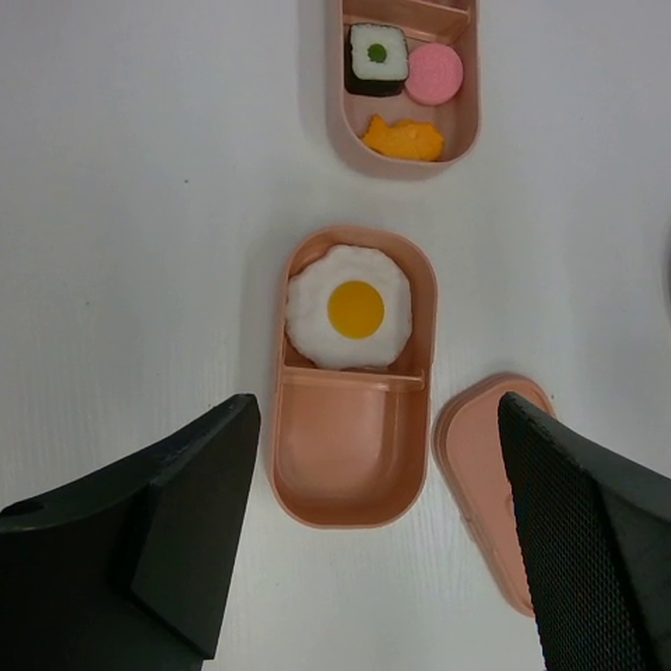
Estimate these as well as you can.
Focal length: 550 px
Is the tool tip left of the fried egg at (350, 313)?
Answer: nope
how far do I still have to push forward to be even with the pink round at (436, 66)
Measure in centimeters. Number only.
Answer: 31.7
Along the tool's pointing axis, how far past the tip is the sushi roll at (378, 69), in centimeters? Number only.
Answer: 29.7
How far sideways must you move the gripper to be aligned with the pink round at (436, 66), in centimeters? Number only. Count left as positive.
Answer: -4.3
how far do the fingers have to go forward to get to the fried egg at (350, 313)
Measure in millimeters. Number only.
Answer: 169
